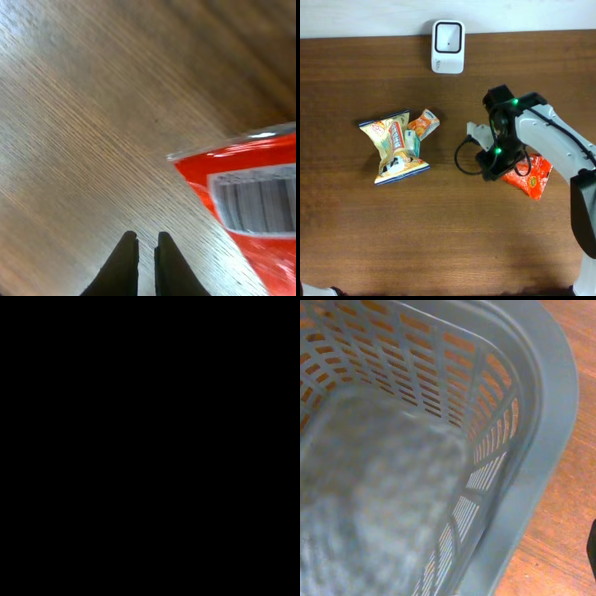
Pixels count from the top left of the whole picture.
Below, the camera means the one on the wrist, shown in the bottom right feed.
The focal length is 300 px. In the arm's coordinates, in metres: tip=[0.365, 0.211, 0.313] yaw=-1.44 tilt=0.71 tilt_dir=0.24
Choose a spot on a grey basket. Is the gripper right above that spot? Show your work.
Grey basket: at (544, 376)
Spot straight below the gripper: (464, 514)
Offset right in the picture ≈ 0.046 m
Offset up in the picture ≈ 0.073 m
Picture right, in the arm's axes = (cos(yaw), sin(yaw)) = (cos(-1.44), sin(-1.44)) = (0.130, -0.991)
Picture up, in the arm's axes = (-sin(yaw), cos(yaw)) = (0.991, 0.130)
Move = offset right × picture right + offset up × picture up = 0.046 × (0.130, -0.991) + 0.073 × (0.991, 0.130) = (0.078, -0.036) m
Target = tip + move = (0.365, 0.211) + (0.078, -0.036) = (0.443, 0.175) m
Length of the move = √(0.078² + (-0.036)²) = 0.086 m
Lined up (within 0.02 m)? 0.086 ≥ 0.02, so no
